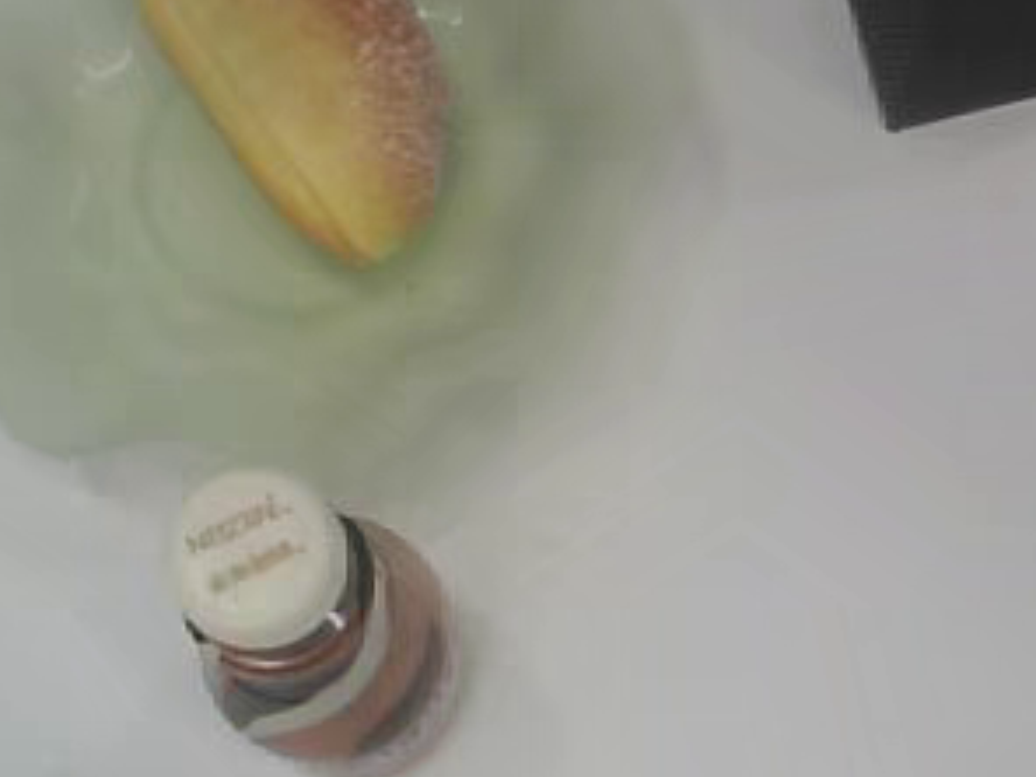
The pen holder at (988, 8), as compared with the plate at (47, 187), is found further to the right in the image.
To place the pen holder at (988, 8) at the white cap at (257, 533), the robot would have to move it horizontally to the left in the image.
The depth of the white cap at (257, 533) relative to the plate at (47, 187), from the camera's perspective: closer.
The plate at (47, 187) is the target; the vertical direction the pen holder at (988, 8) needs to travel in the image is down.
Considering only the image's vertical axis, the way the plate at (47, 187) lies from the white cap at (257, 533) is up.
